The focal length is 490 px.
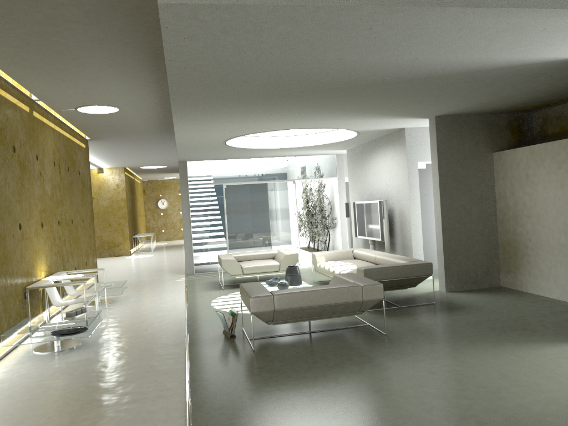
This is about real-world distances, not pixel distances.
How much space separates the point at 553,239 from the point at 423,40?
4098 mm

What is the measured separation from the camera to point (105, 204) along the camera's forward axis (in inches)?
714

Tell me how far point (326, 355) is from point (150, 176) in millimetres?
20061

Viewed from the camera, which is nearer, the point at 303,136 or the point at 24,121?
the point at 24,121

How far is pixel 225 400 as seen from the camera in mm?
3872

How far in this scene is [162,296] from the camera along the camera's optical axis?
8.89m

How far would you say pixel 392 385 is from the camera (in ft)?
12.9

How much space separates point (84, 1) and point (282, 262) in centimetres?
612

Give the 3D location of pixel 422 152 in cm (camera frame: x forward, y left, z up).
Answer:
(859, -243, 105)

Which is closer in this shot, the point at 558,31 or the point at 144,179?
the point at 558,31

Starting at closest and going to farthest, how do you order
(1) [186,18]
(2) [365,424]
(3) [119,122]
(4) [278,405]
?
(1) [186,18]
(2) [365,424]
(4) [278,405]
(3) [119,122]

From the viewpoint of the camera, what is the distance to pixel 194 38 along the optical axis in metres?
3.43

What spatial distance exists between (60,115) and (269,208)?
206 inches

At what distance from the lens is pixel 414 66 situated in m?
4.55

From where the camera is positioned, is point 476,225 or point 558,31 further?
point 476,225

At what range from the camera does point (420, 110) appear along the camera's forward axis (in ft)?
22.6

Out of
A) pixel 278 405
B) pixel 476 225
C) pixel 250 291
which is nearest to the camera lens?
pixel 278 405

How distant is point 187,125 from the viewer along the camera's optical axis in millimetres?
6837

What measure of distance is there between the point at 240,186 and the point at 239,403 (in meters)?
8.43

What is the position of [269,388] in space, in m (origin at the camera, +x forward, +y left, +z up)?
(4.06, 0.12, -1.45)

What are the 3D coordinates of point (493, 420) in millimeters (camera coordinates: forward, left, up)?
(3232, -1379, -1361)

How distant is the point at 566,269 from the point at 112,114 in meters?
7.50

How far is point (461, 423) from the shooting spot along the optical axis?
10.5 ft
